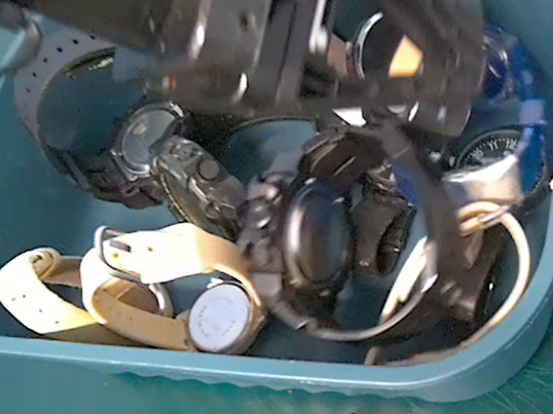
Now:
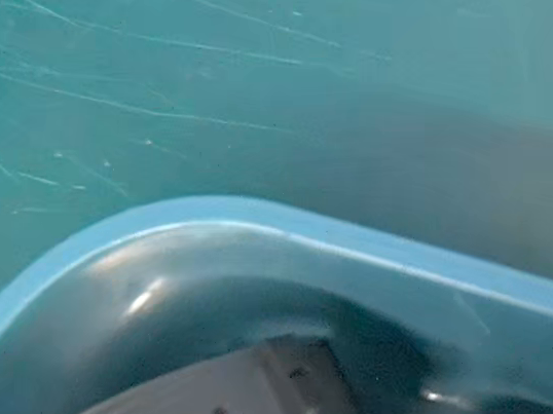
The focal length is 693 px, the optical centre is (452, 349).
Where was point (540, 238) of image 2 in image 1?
hidden
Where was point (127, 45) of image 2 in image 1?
hidden
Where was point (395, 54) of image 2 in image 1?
out of view
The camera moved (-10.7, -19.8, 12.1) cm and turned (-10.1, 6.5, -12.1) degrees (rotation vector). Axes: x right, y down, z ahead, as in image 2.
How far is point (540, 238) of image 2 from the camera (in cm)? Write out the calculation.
Match in image 1: hidden, so can't triangulate
Depth by eye ≈ 19.3 cm
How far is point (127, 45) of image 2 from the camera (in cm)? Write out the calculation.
Match in image 1: hidden, so can't triangulate
Depth by eye ≈ 21.2 cm
